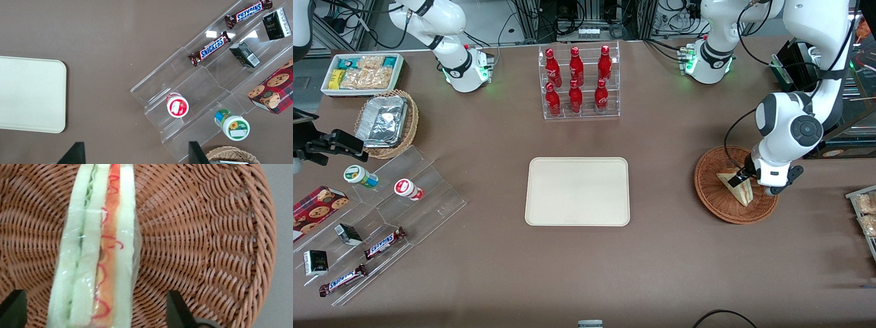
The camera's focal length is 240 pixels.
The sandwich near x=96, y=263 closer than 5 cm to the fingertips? Yes
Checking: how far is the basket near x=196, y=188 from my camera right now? 23.2 cm
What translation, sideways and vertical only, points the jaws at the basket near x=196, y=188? Right 8.9 cm / up 6.7 cm
